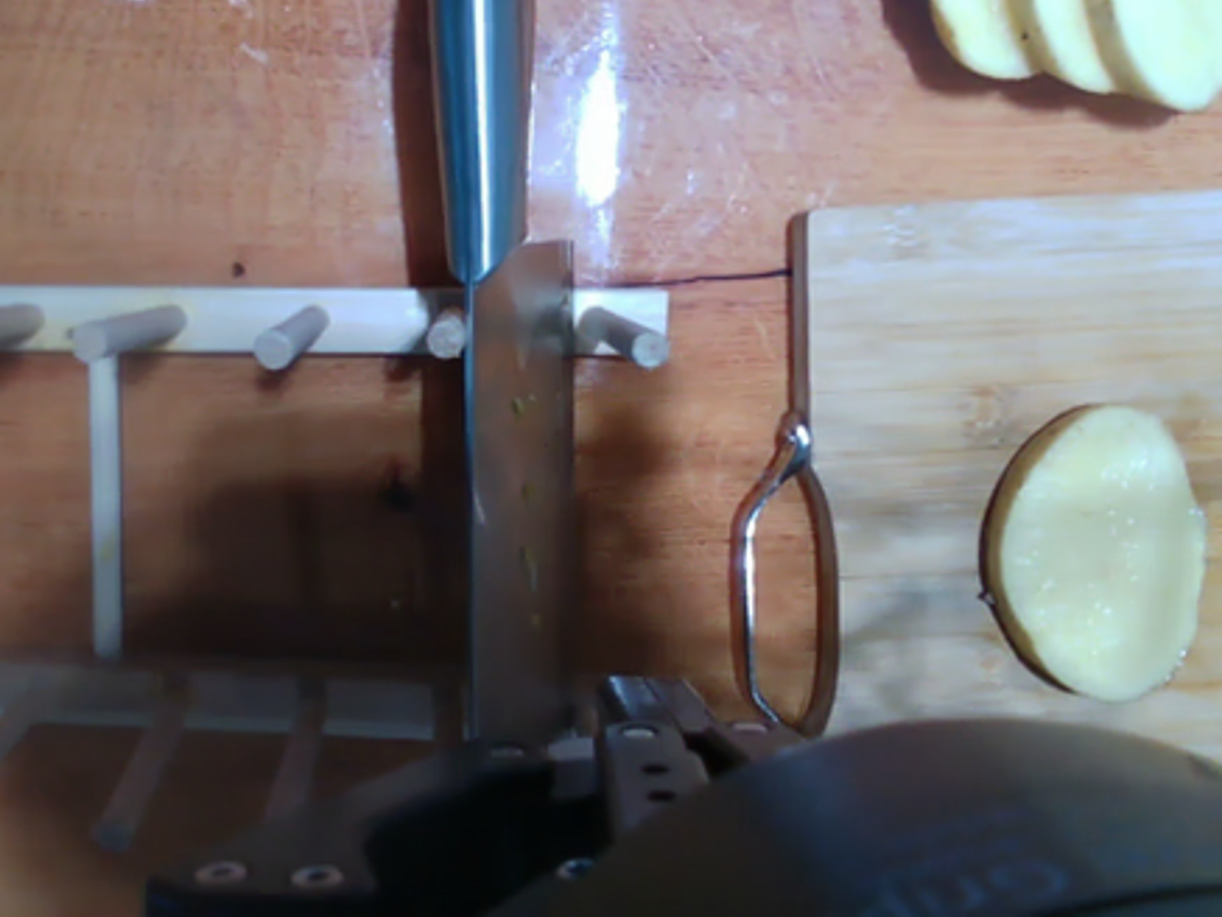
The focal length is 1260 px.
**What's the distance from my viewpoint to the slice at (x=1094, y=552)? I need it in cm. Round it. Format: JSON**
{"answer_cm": 37}

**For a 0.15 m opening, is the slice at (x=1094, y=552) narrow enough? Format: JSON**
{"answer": true}

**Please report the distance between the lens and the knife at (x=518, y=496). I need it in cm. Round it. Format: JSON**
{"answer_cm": 33}

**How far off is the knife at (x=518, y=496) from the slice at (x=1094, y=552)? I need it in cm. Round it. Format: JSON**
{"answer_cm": 18}

